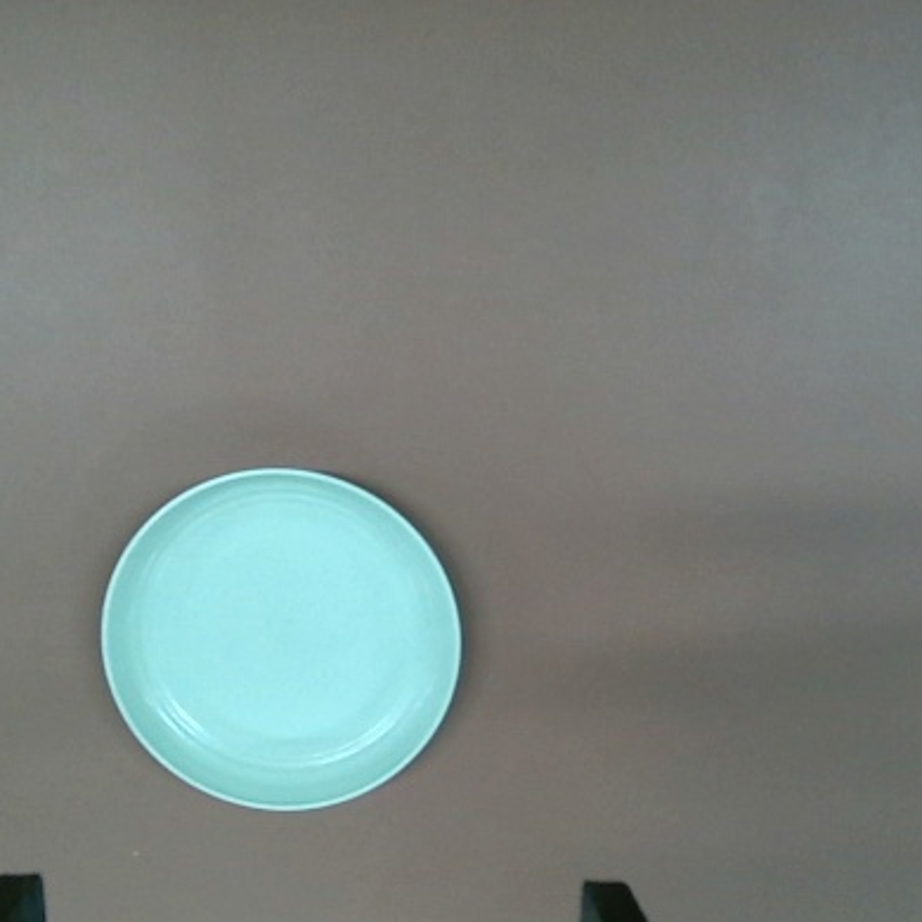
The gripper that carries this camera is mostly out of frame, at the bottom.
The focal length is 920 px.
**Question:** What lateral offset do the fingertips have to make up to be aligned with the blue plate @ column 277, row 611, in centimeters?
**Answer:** The TCP must translate sideways to align with the blue plate @ column 277, row 611, by 4.5 cm left.

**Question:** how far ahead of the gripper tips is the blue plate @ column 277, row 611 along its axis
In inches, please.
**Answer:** The axial distance from the jaws to the blue plate @ column 277, row 611 is 14.3 in.

